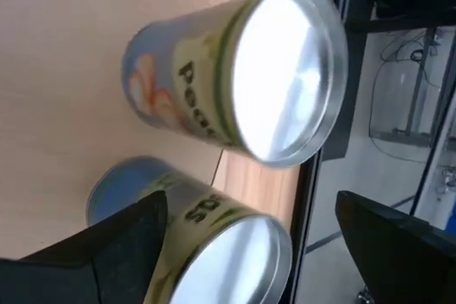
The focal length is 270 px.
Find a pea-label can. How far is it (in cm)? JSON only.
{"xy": [235, 67], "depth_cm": 9.1}
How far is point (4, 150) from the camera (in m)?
0.134
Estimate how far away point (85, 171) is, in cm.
16.1
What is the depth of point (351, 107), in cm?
209.4
